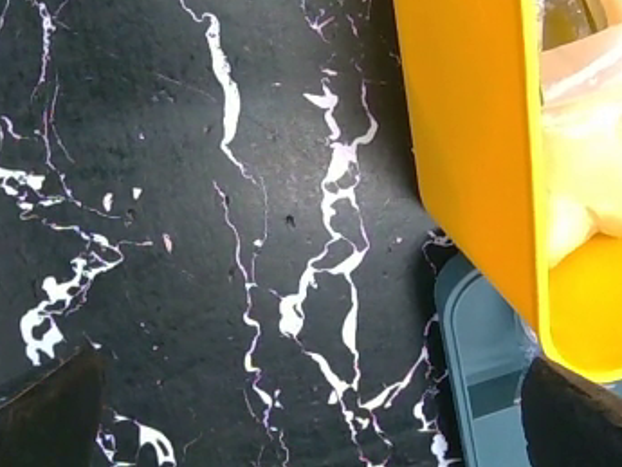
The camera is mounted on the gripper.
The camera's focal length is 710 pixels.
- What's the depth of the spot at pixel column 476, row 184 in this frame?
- 21.8 centimetres
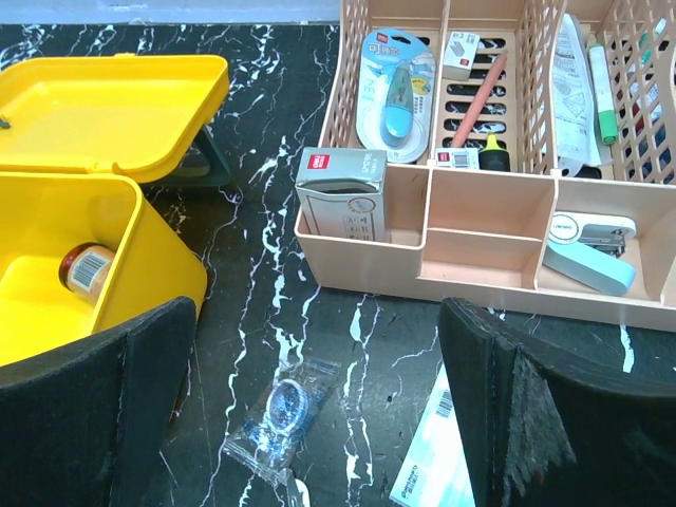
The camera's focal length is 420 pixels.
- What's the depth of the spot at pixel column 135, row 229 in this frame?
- 24.8 centimetres
